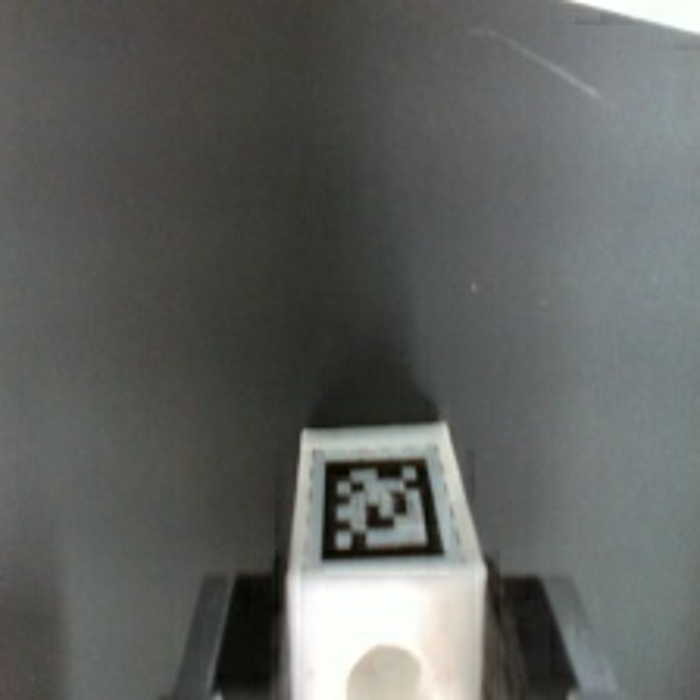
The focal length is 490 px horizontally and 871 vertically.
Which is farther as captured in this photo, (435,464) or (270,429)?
(270,429)

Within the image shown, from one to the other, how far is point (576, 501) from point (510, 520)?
0.01 meters

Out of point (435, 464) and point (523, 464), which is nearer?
point (435, 464)

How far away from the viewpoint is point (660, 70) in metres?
0.10

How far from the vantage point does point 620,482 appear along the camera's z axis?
11.0cm

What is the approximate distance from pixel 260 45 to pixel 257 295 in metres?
0.03

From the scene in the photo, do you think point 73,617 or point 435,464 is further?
point 73,617

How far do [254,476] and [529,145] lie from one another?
0.07 meters

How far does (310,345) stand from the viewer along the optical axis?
103 millimetres

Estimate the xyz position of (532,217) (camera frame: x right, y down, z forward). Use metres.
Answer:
(0.036, -0.015, 0.100)

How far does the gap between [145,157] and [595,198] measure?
0.293 ft

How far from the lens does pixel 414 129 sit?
9.7 centimetres

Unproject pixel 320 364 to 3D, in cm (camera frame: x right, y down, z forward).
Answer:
(-0.7, 0.2, 10.4)

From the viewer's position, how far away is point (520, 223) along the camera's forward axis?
10.0cm

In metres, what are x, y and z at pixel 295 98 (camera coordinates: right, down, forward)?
(-0.012, -0.027, 0.095)

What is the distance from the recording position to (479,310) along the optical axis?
0.10 m

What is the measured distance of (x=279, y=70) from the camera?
9.4cm

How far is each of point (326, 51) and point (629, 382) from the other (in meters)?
0.07

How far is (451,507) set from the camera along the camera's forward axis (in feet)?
0.26

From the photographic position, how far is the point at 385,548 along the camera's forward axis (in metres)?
0.07
